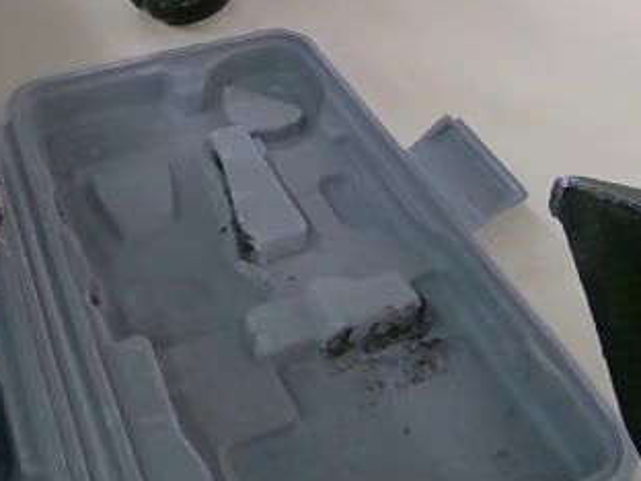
**Find the difference in distance from the camera, point [288, 183] versus point [545, 350]. In inches, please.**
1.6 in

**Camera distance of point [533, 442]? In inches, please.**
8.9 in

**Which has the lower depth value, point [461, 475] or point [364, 161]?**
point [461, 475]

**How much distance separates the camera from point [383, 418]? In inches, please.**
8.9 in

**Kindly provide the distance between point [290, 420] and point [533, 442]. In inches, please.**
2.5 in

**Point [288, 183] and point [364, 161]: distance? In inches, please.**
1.2 in

**What's the distance from my viewpoint to point [290, 420]? In inches, please.**
8.6 in

